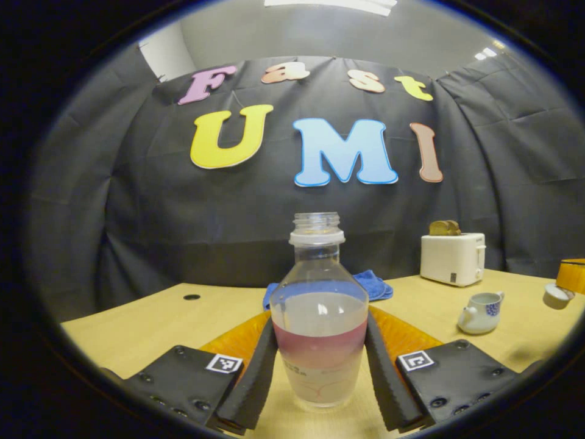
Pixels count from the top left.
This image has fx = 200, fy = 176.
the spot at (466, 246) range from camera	0.378 meters
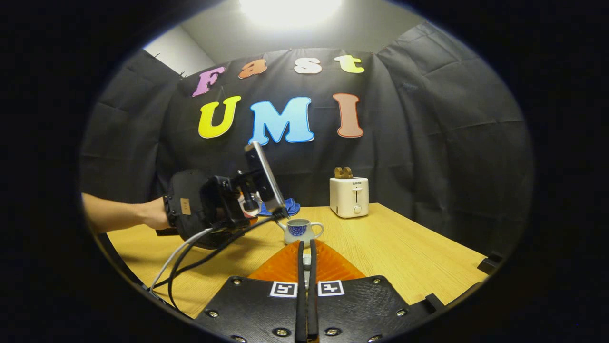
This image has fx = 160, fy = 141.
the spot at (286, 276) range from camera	0.077 meters
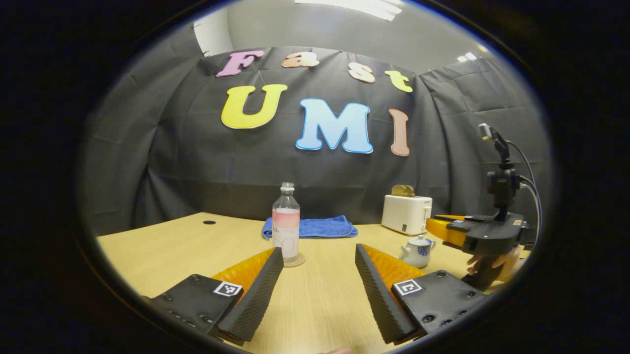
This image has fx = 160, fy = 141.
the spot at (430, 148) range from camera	0.796 meters
